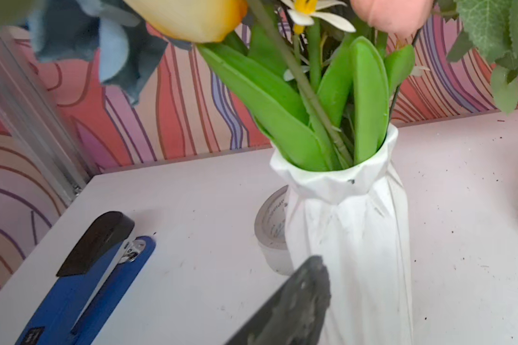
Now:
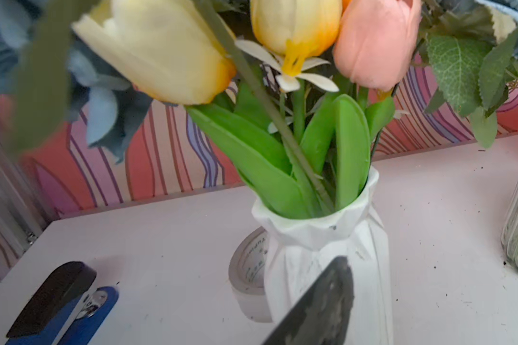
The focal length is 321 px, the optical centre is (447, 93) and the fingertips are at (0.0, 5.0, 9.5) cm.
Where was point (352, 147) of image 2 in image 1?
[370, 98]
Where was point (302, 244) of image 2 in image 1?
[321, 198]
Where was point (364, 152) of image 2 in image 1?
[383, 105]
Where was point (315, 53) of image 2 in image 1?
out of view
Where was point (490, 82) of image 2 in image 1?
out of view
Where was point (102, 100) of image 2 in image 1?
[111, 35]
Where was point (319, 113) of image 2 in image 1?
[336, 61]
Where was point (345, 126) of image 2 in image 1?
[363, 74]
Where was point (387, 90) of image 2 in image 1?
[407, 36]
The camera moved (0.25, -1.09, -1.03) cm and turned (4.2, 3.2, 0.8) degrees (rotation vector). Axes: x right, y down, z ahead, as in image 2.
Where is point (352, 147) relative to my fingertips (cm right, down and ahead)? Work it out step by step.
Same point in image 1: (370, 98)
Lens distortion: small, but non-square pixels can throw off triangulation
Depth ≈ 15.3 cm
Right of the camera ≈ -4.6 cm
Down from the camera ≈ 2.4 cm
Offset = (right, down, depth) - fingertips = (-4.6, 2.4, 15.3) - (0.0, 5.0, 9.5) = (-4.6, -2.6, 5.8) cm
Would closing now pinch that exact spot? no
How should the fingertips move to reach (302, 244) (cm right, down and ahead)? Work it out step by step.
Same point in image 1: (321, 198)
Lens distortion: small, but non-square pixels can throw off triangulation
Depth ≈ 17.3 cm
Right of the camera ≈ -7.8 cm
Down from the camera ≈ 7.7 cm
Offset = (right, down, depth) - fingertips = (-7.8, 7.7, 17.3) - (0.0, 5.0, 9.5) = (-7.8, 2.7, 7.8) cm
Would closing now pinch that exact spot? no
